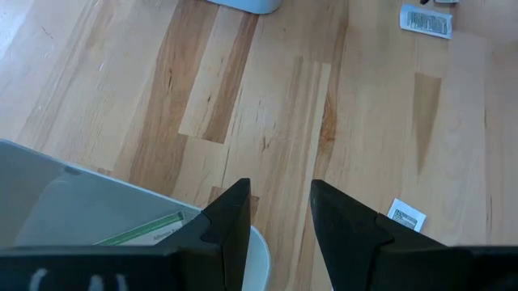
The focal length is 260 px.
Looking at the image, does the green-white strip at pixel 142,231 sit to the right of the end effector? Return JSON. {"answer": false}
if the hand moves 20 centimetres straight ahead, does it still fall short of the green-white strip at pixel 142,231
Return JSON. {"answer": false}
